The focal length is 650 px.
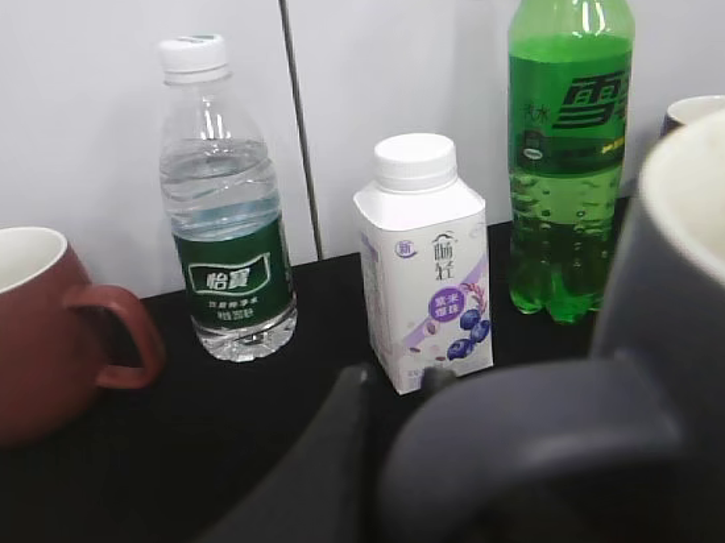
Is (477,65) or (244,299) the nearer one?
(244,299)

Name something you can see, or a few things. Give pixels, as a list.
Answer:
- loop handle [529,434]

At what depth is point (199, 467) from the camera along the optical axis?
29.4cm

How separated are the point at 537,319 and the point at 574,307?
0.069 ft

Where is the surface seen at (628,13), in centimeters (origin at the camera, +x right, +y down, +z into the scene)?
(12.4, -12.1, 29.7)

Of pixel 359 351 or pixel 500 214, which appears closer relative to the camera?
pixel 359 351

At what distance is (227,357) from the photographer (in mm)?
359

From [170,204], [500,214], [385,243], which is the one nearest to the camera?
[385,243]

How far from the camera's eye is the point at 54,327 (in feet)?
1.005

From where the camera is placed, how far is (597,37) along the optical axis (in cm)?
28.9

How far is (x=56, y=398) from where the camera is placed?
12.35 inches

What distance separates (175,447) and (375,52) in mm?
252

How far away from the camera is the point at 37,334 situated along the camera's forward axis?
0.301 meters

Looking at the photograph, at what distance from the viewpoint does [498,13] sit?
15.92 inches

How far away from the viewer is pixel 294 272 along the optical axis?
0.438m

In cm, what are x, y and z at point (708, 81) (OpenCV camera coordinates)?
(26.0, -14.3, 47.8)

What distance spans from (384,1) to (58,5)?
178mm
